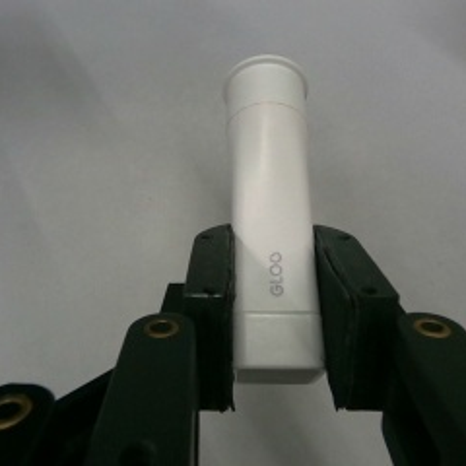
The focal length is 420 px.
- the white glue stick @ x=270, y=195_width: 0.6 inches.
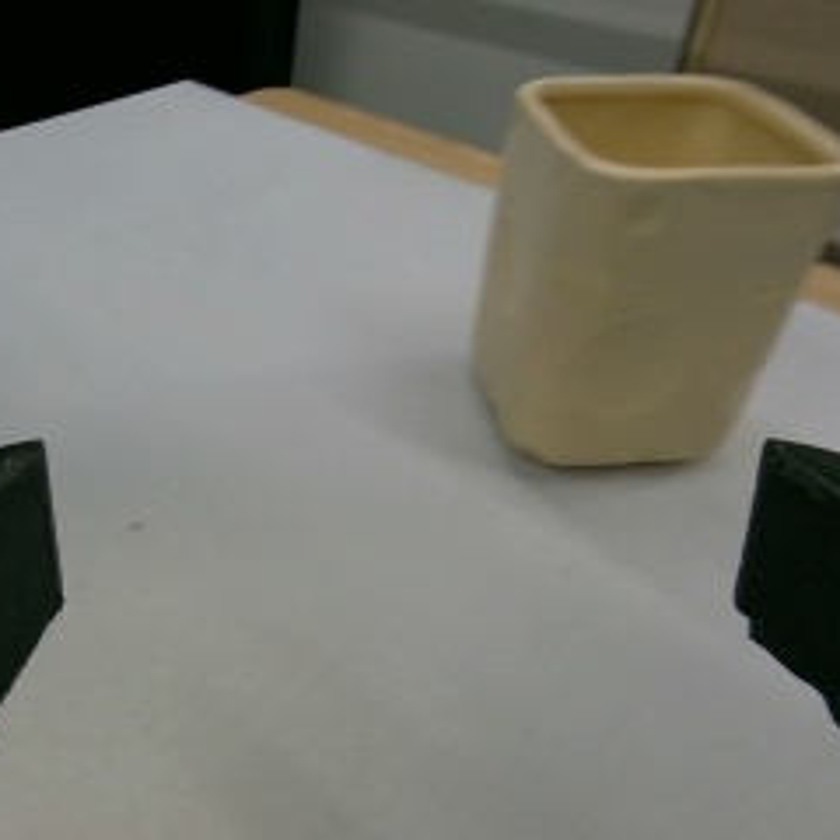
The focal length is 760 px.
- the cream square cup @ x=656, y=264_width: 3.7 inches.
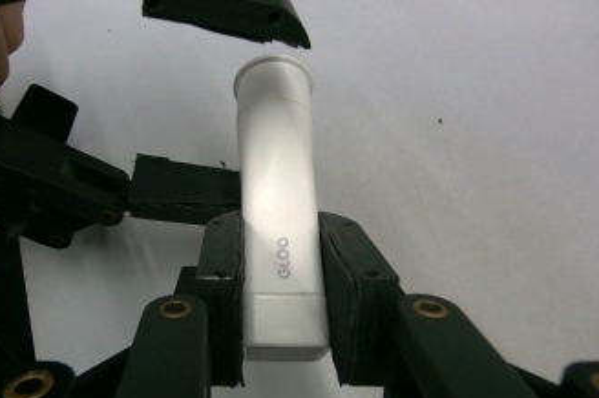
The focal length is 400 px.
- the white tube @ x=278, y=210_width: 0.6 inches.
